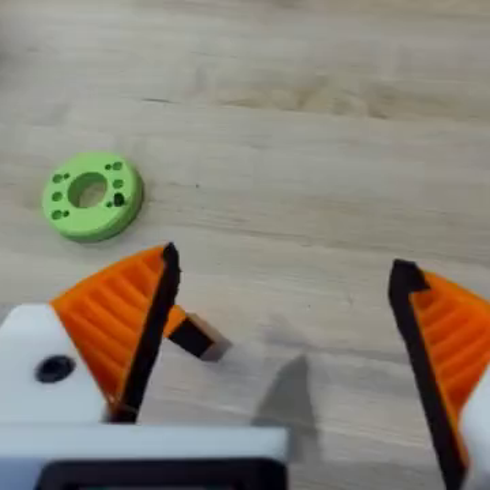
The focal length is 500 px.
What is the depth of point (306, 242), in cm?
42.9
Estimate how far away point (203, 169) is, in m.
0.47
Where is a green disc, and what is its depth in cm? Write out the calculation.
Location: (91, 195)
Edges: (58, 231), (127, 162)
Size in the image = sqrt((127 - 58)^2 + (231 - 162)^2) = 98 px
Physical size ≈ 8.7 cm
Distance = focal length * physical size / size in the image = 500 * 8.7 / 98 = 44.4 cm
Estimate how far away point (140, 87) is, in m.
0.52
